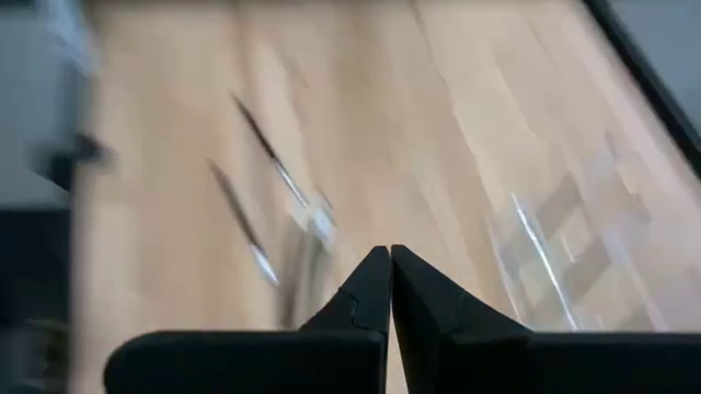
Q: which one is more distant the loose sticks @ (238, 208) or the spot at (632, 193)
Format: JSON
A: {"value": "spot at (632, 193)"}
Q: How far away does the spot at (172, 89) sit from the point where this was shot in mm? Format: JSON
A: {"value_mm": 405}
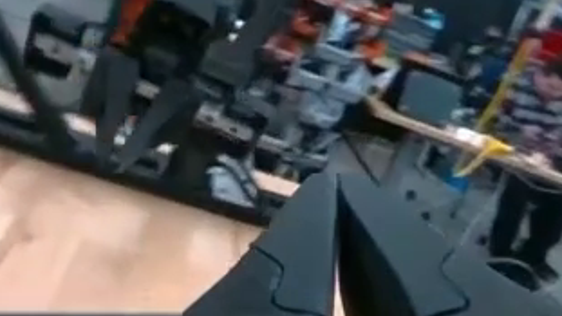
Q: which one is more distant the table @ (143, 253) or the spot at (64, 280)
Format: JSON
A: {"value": "table @ (143, 253)"}
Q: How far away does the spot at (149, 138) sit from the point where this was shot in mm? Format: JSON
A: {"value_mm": 394}
